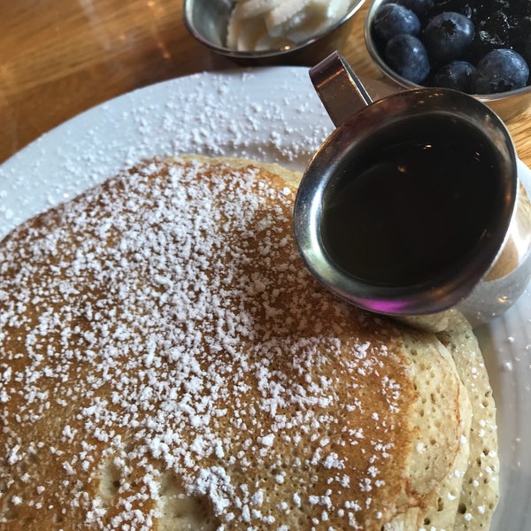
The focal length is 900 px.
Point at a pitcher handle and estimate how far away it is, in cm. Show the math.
Pixel: (339, 88)
Endpoints: (324, 58), (352, 115)
Span in pixels = √((352 - 324)² + (115 - 58)²) = 64 px
Real span ≈ 1.7 cm
Depth = focal length · real span / span in pixels = 900 · 1.7 / 64 = 23.9 cm
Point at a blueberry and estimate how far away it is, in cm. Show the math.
Pixel: (500, 72)
Endpoints: (473, 81), (527, 63)
Span in pixels = √((527 - 473)² + (81 - 63)²) = 57 px
Real span ≈ 1.6 cm
Depth = focal length · real span / span in pixels = 900 · 1.6 / 57 = 25.3 cm
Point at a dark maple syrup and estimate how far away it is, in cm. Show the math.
Pixel: (411, 202)
Endpoints: (334, 262), (487, 140)
Span in pixels = √((487 - 334)² + (262 - 140)²) = 196 px
Real span ≈ 4.8 cm
Depth = focal length · real span / span in pixels = 900 · 4.8 / 196 = 22.0 cm
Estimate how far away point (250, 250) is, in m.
0.246
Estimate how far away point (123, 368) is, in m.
0.235
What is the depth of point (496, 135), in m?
0.210
